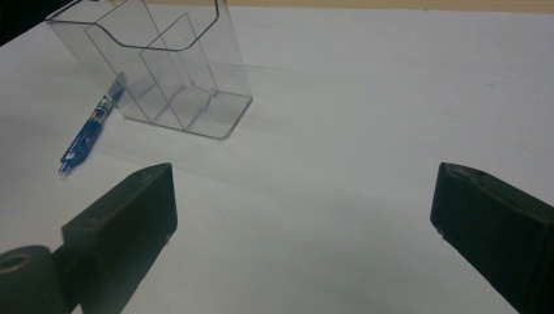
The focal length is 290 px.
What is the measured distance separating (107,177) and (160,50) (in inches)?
4.92

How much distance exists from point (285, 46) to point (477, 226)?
292 millimetres

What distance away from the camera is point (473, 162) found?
0.630 ft

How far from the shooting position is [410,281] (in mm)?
154

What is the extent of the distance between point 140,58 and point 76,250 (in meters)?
0.174

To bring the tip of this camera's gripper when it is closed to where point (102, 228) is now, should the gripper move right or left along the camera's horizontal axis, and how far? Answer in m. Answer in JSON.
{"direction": "left", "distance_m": 0.044}

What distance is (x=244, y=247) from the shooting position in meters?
0.182

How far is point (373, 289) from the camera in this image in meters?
0.154

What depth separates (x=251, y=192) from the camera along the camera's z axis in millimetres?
207

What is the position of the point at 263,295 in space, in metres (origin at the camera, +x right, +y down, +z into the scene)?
(-0.008, 0.079, 0.162)

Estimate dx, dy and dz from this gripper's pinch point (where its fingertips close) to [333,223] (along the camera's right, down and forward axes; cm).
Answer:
(2.8, 3.6, 7.0)

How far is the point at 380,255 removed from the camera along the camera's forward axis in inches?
6.48

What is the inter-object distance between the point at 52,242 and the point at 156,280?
9.6cm

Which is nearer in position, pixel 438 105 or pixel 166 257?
pixel 166 257

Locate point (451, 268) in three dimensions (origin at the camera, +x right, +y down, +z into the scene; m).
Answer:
(0.096, 0.061, 0.154)

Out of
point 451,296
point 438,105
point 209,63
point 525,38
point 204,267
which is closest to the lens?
point 451,296

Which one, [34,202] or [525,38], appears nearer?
[34,202]

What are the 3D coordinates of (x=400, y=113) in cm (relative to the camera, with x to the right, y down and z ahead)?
(10.1, -3.5, 23.1)

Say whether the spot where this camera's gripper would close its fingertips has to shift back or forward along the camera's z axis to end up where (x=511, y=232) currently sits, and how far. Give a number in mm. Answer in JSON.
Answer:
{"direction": "back", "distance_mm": 50}

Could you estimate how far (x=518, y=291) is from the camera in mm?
62

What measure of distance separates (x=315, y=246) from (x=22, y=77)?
0.464 meters

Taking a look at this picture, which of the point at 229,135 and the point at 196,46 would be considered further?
the point at 229,135

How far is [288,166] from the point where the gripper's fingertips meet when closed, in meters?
0.104

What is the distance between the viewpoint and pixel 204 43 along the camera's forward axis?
192mm

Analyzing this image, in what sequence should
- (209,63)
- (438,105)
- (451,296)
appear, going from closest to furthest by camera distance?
(451,296), (209,63), (438,105)

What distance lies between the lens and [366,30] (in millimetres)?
315

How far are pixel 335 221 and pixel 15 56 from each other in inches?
21.80
